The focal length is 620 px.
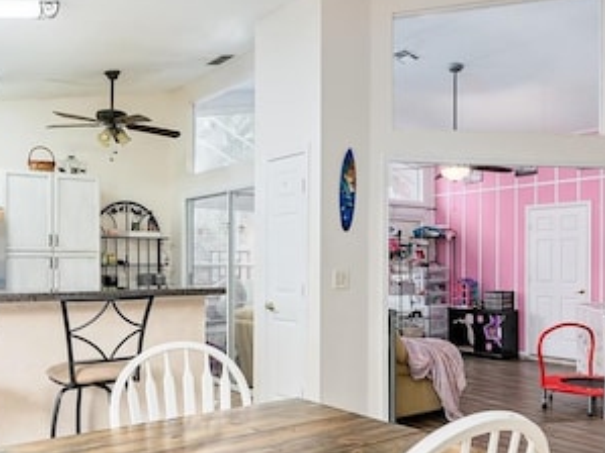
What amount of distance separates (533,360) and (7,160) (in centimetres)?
663

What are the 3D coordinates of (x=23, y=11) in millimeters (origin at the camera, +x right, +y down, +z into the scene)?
(-1670, -1275, 3705)

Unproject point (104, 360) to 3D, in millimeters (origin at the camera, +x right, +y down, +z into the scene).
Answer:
(-953, 647, 2879)

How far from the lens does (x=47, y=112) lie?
650 cm

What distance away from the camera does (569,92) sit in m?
6.06

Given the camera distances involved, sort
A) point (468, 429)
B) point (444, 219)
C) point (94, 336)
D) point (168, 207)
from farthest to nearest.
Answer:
point (444, 219)
point (168, 207)
point (94, 336)
point (468, 429)

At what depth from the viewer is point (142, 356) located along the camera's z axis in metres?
2.00

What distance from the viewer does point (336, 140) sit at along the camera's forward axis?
4.31 meters

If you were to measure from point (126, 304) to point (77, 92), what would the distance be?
382 centimetres

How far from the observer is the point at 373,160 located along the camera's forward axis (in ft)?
14.5

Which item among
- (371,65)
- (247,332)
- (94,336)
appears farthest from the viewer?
(247,332)

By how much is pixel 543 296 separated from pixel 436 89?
11.8 ft

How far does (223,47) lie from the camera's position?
18.1ft

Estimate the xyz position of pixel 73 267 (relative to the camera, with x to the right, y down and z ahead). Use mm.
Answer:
(-2305, 424, 6090)

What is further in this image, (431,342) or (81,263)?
(81,263)

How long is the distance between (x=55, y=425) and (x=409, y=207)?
7517mm

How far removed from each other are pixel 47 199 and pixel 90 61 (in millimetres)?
1490

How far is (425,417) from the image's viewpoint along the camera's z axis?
498cm

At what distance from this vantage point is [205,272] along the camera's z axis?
6.64 meters

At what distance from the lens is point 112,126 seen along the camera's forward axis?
536 centimetres

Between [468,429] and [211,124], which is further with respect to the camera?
[211,124]

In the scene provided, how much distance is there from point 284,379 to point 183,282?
2.64m
